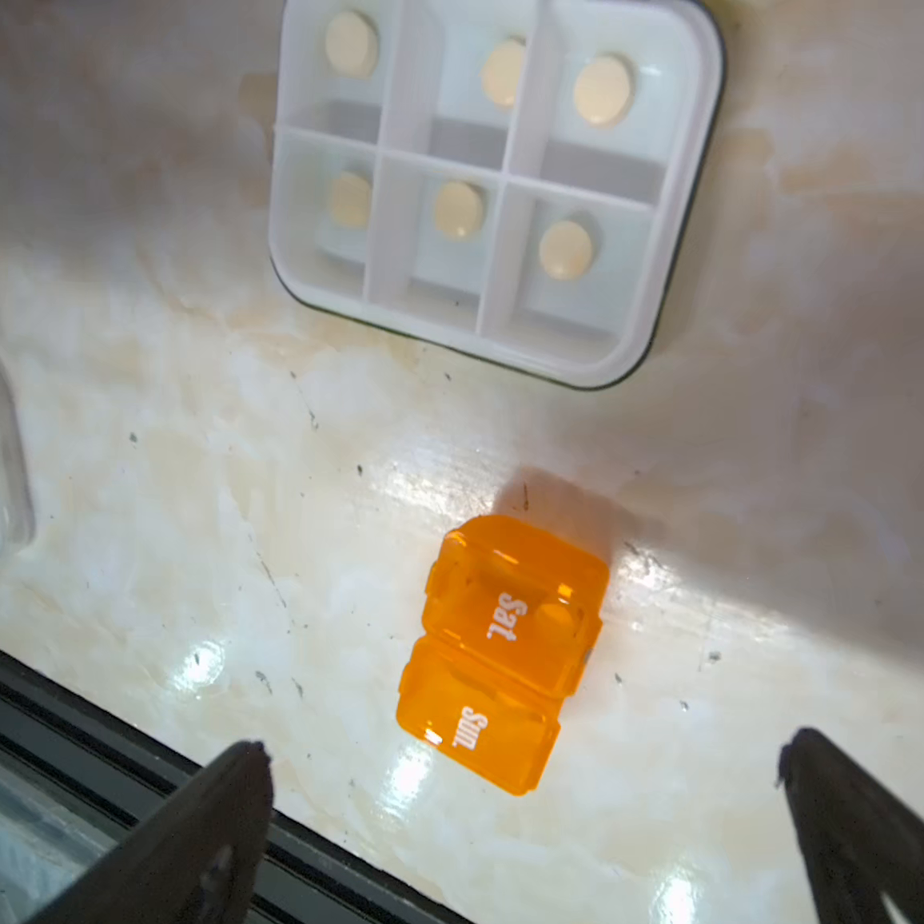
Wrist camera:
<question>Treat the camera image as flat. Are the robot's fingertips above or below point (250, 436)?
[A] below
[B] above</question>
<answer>A</answer>
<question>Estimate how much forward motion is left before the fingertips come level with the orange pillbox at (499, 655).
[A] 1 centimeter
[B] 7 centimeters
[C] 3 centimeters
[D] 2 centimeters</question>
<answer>C</answer>
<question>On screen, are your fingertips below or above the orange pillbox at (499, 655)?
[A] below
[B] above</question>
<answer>A</answer>
